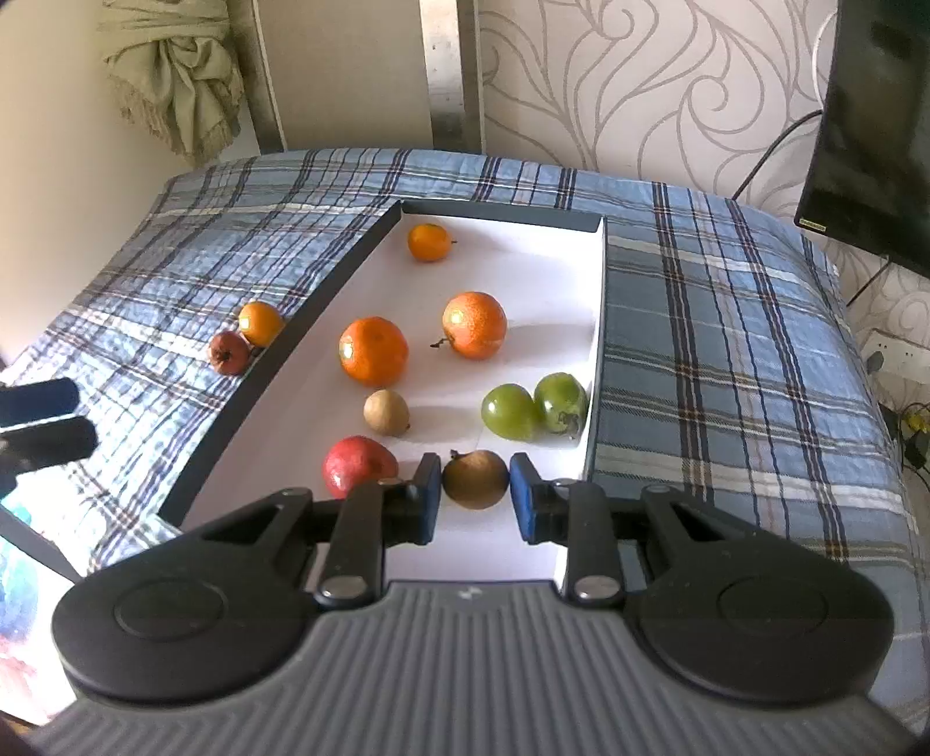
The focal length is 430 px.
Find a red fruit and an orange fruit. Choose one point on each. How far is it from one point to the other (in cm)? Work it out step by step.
Red fruit: at (356, 460), depth: about 17.9 cm
Orange fruit: at (372, 345), depth: about 23.2 cm
Gap in the image plane: about 5.2 cm
Depth gap = 23.2 - 17.9 = 5.3 cm
Distance = sqrt(gap in the image plane^2 + depth gap^2) = sqrt(5.2^2 + 5.3^2) = 7.4 cm
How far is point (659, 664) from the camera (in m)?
0.04
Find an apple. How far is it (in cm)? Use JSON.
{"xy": [227, 348], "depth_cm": 26.4}
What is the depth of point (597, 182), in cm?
43.2
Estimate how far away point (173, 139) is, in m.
0.51
